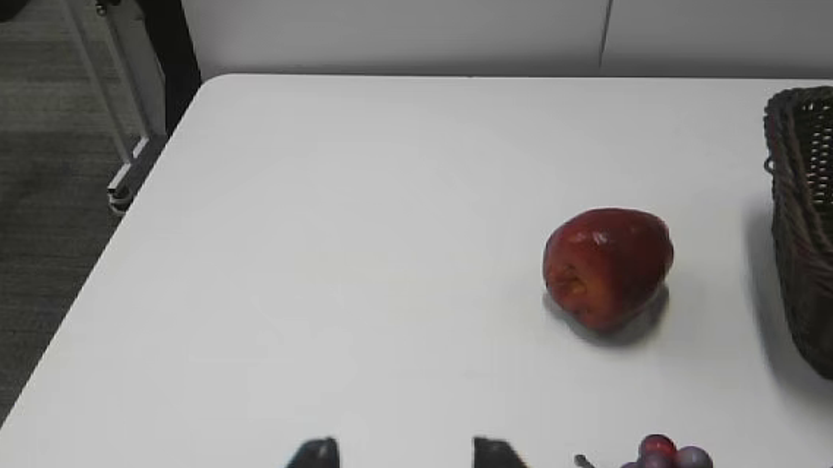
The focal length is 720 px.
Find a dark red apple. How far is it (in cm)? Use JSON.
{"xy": [608, 266], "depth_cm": 40.6}
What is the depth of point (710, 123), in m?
0.584
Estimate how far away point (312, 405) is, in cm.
42.5
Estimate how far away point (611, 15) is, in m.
0.624
